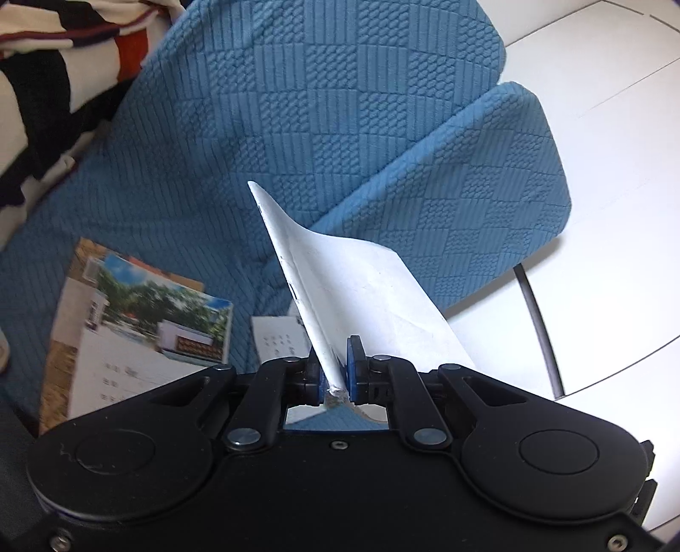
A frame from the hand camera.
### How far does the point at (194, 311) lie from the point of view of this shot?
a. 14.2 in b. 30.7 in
a. 14.2 in

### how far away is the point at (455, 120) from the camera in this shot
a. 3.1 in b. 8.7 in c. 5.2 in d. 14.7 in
d. 14.7 in

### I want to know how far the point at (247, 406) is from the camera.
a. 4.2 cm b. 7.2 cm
b. 7.2 cm

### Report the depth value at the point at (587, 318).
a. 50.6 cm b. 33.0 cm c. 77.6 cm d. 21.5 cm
a. 50.6 cm

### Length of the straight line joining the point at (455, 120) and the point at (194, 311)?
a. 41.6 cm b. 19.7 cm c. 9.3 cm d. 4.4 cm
a. 41.6 cm

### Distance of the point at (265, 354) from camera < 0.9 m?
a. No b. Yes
b. Yes

